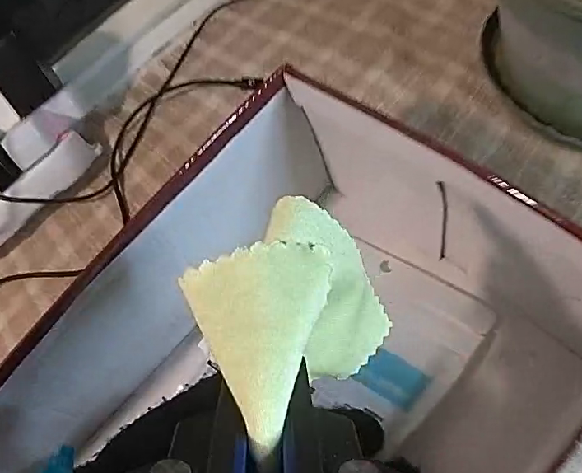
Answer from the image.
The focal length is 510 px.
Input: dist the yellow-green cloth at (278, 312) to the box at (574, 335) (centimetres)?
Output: 17.5
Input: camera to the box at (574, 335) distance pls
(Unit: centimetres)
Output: 21.4
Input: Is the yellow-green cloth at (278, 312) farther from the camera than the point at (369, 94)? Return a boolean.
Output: False
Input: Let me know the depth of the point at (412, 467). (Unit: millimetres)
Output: 223
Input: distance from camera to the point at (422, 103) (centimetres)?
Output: 33.3
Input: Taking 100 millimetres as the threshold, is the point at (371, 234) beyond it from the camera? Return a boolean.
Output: True
